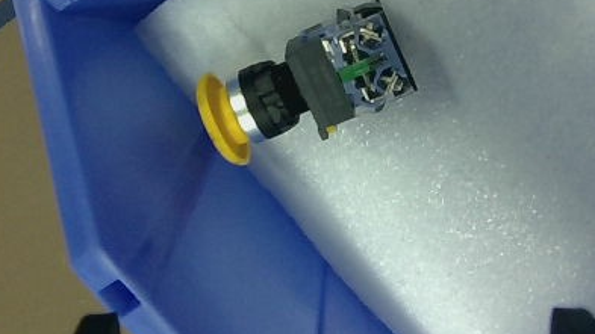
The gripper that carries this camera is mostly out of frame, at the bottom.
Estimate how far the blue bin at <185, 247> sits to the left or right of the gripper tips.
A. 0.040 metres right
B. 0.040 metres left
B
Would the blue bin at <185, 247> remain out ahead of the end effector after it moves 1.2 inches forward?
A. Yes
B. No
A
